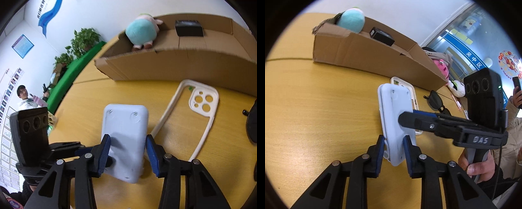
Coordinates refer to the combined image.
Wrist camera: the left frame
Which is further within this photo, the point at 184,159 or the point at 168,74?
the point at 168,74

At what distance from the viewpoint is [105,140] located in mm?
103

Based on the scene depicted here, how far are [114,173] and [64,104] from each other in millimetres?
456

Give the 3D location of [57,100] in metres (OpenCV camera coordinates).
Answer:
(-0.671, -0.098, 0.782)

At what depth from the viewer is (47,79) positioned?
1.632m

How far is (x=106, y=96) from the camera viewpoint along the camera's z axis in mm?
256

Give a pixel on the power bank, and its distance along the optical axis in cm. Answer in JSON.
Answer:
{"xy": [125, 133], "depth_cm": 11.4}

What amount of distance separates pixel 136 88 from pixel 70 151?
181 mm

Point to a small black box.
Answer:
(189, 28)

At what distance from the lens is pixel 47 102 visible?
89.7 centimetres

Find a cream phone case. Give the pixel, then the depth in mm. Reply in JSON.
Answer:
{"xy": [197, 115], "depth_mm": 118}

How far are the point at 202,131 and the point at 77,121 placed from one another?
305 mm

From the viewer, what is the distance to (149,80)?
202 millimetres

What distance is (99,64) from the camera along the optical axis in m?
0.202

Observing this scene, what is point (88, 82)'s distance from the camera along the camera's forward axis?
379mm

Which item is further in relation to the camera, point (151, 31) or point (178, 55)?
point (151, 31)

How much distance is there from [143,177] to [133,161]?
0.133 feet

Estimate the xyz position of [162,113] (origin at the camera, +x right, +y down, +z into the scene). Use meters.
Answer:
(0.057, 0.003, 0.152)

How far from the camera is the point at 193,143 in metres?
0.104

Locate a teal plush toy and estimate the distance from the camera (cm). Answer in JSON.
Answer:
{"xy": [141, 32], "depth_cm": 22.2}

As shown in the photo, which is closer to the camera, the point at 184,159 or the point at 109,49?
the point at 184,159
